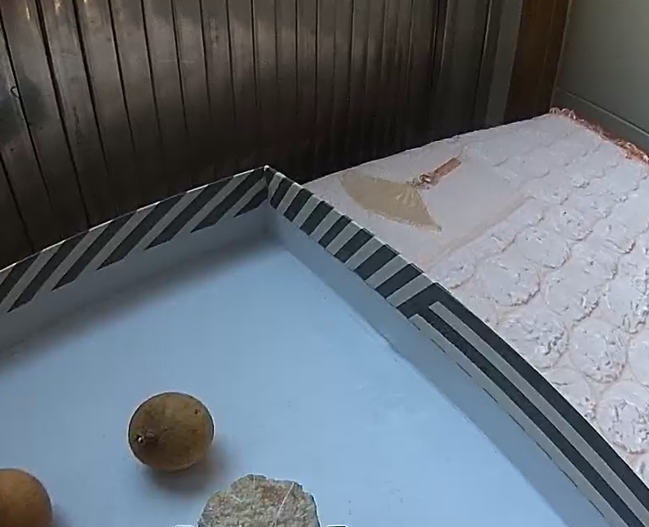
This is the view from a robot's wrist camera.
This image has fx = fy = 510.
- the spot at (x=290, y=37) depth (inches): 15.0
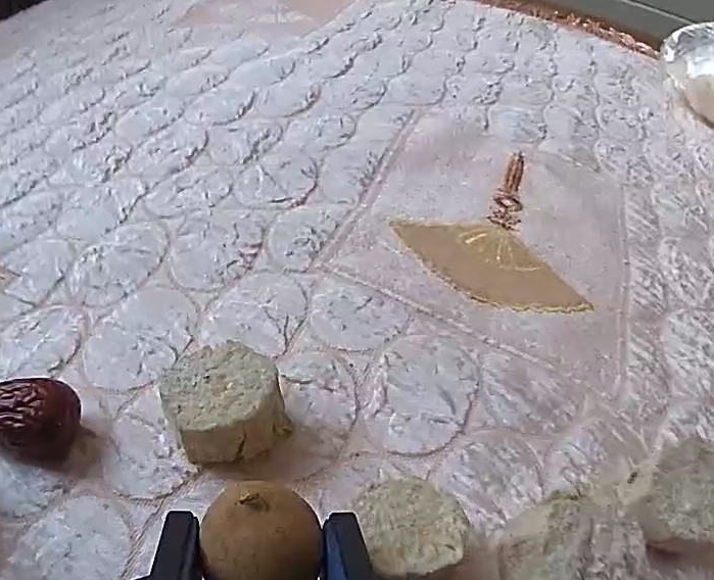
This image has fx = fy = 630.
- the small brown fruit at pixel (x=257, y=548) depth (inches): 3.9
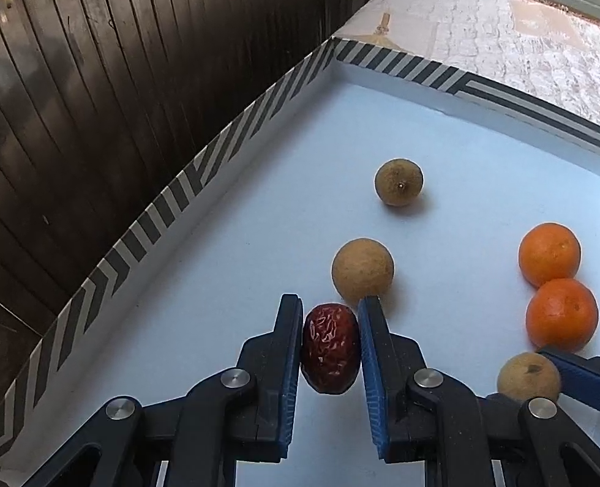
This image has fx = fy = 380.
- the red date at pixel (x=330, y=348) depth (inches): 4.1
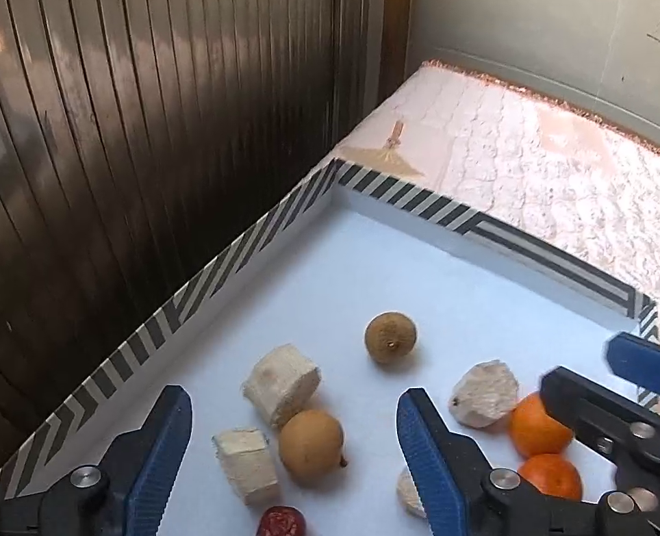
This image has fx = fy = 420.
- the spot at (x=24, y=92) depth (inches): 7.1
